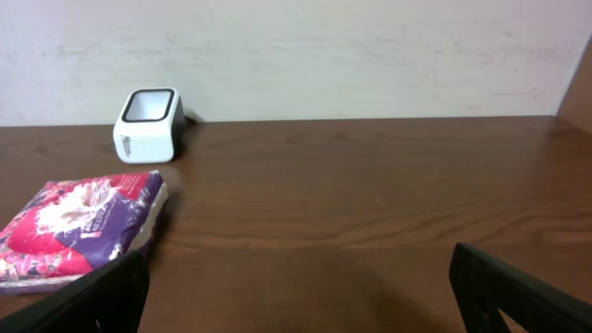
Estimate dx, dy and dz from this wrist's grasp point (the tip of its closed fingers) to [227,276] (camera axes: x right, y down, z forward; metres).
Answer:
(-0.064, 0.072, 0.193)

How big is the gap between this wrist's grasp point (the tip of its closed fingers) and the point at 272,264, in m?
0.216

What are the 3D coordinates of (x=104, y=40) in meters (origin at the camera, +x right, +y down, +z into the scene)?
(-0.337, -0.223, 0.529)

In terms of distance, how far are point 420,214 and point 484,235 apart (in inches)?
2.70

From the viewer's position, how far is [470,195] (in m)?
0.391

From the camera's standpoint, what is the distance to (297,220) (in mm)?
354

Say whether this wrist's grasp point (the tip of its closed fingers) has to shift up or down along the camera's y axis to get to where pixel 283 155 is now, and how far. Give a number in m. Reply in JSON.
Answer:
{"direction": "up", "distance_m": 0.050}

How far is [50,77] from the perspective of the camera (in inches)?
22.10

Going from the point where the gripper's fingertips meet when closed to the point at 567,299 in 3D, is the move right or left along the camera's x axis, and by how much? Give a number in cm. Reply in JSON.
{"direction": "right", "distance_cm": 5.5}

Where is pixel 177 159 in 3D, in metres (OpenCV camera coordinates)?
(-0.187, -0.009, 0.483)

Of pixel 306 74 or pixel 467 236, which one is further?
pixel 306 74

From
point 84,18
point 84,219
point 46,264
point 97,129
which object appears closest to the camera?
point 46,264

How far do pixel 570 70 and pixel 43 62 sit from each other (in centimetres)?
99.0

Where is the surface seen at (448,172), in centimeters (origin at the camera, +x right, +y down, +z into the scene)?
(22.8, 1.0, 44.0)

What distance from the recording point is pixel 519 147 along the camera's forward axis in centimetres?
50.3

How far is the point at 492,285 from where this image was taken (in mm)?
75

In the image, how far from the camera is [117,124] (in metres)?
0.450

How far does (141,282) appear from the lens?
0.089 m

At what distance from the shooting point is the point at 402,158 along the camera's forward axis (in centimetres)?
47.6

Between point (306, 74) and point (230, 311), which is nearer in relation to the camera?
point (230, 311)

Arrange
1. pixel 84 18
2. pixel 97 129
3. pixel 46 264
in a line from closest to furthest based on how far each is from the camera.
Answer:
pixel 46 264 → pixel 84 18 → pixel 97 129

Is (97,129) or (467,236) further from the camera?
(97,129)

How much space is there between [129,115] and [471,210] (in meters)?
0.505

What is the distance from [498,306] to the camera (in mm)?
74

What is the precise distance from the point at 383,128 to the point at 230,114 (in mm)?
301

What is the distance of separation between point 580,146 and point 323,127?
1.436 ft

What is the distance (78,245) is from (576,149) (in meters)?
0.706
